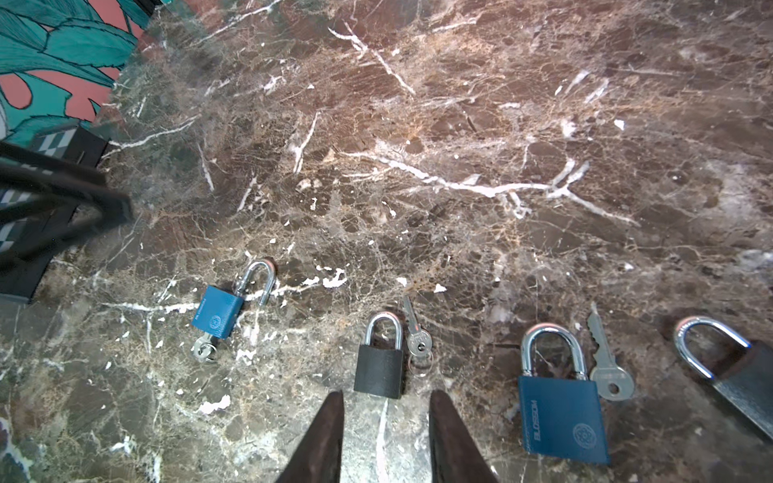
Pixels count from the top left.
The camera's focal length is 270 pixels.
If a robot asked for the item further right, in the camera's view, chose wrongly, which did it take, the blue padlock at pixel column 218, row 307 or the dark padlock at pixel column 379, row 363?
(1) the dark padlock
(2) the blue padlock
2
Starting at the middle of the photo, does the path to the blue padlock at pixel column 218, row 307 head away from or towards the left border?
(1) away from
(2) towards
2
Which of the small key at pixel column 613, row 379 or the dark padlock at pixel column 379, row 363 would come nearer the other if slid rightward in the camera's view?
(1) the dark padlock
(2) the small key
1
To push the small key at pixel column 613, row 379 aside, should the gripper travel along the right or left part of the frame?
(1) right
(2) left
1
